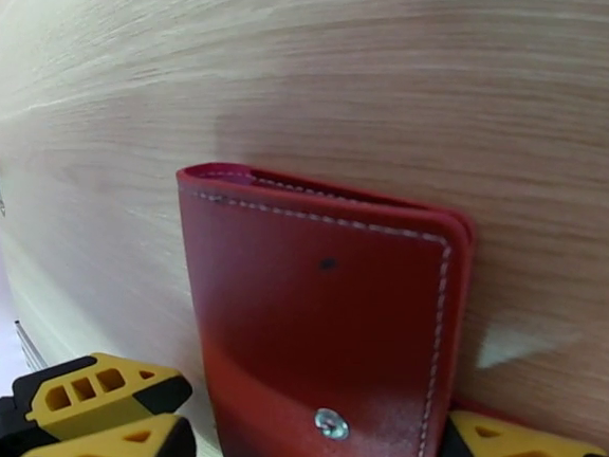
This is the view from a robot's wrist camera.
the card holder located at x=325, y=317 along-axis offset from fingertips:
10 mm.
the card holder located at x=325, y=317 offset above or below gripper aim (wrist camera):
Up: 27 mm.
